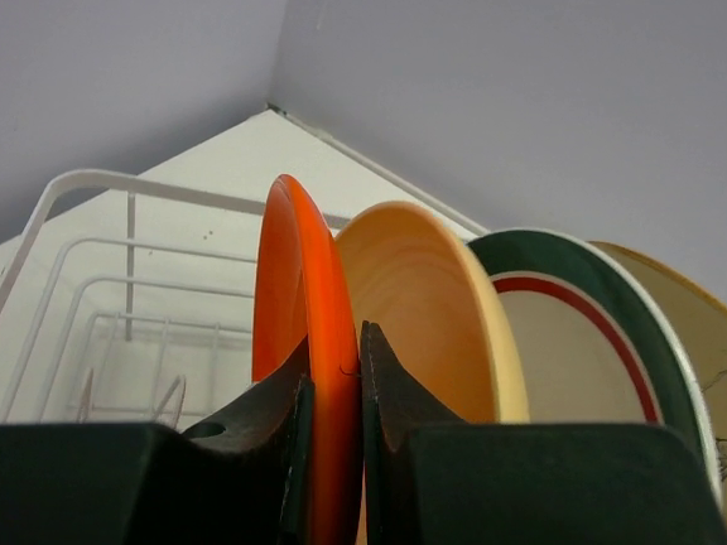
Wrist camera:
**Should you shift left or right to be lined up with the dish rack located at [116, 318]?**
left

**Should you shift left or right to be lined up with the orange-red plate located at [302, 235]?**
left

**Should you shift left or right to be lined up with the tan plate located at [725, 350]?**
right

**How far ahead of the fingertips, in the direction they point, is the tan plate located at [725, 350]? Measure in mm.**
about 10 millimeters

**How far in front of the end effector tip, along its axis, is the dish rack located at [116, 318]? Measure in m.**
about 0.100 meters

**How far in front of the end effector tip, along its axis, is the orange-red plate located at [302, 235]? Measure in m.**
about 0.007 meters

